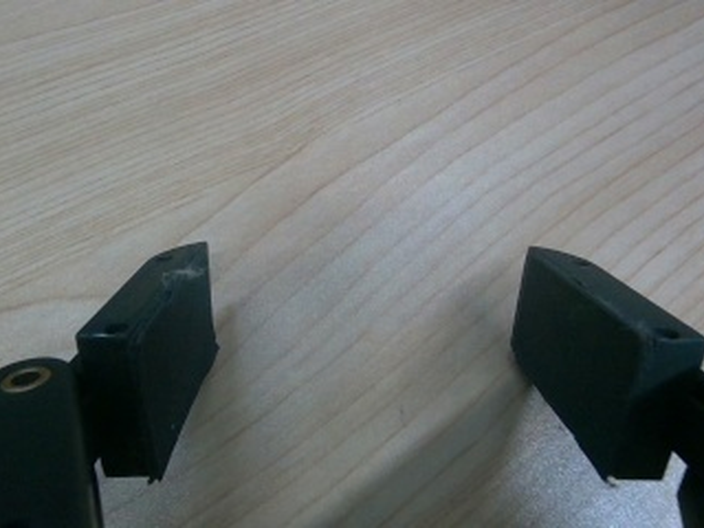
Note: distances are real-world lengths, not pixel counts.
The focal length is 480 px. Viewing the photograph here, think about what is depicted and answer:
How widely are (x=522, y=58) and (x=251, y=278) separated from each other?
11.1 cm

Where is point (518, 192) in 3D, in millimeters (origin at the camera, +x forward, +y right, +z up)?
(128, 43, 19)

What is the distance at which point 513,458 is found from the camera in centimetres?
9.7

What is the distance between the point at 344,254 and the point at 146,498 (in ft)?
0.217

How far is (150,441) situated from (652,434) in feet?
0.227

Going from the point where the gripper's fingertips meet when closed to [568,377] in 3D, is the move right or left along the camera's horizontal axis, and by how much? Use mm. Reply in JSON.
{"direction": "right", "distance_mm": 32}

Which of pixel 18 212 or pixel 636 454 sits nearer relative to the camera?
pixel 636 454

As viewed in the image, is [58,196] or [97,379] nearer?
[97,379]

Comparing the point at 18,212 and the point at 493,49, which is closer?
the point at 18,212

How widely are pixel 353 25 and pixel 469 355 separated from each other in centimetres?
11.3

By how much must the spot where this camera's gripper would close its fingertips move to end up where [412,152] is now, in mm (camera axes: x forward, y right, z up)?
(19, 14, 37)

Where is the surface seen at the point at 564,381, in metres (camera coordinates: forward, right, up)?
(0.081, 0.035, -0.020)

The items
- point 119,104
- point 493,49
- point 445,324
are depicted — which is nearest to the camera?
point 445,324

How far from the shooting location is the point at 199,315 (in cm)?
8.1

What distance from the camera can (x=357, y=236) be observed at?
11.8 cm

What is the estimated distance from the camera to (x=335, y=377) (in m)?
0.102

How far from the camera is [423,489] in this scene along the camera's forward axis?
0.093 metres

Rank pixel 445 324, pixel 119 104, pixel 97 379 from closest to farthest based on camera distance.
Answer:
pixel 97 379
pixel 445 324
pixel 119 104

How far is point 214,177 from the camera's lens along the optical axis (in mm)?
124

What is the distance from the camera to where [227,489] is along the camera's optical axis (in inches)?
3.54

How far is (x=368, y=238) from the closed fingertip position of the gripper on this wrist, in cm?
1.4

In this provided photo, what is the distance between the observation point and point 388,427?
97mm

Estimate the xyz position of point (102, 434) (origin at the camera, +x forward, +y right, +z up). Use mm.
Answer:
(61, -33, -23)

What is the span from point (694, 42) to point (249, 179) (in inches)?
5.94

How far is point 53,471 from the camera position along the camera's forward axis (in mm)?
43

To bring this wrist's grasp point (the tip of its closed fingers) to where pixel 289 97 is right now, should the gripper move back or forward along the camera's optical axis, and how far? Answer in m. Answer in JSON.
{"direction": "forward", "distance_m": 0.026}

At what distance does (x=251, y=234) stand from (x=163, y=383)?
56 millimetres
